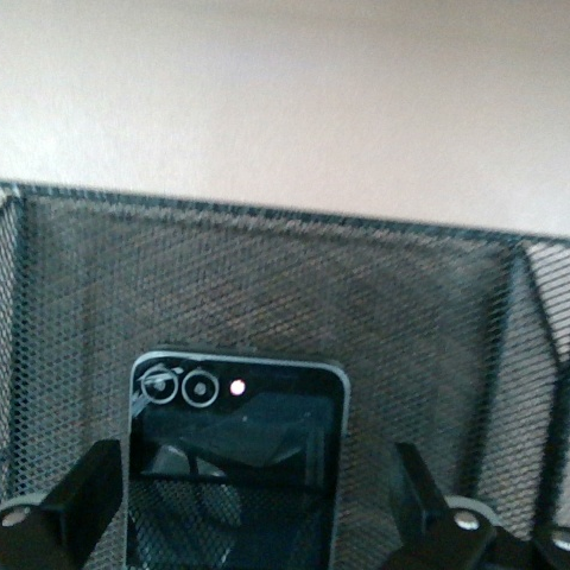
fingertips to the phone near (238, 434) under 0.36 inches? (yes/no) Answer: No.
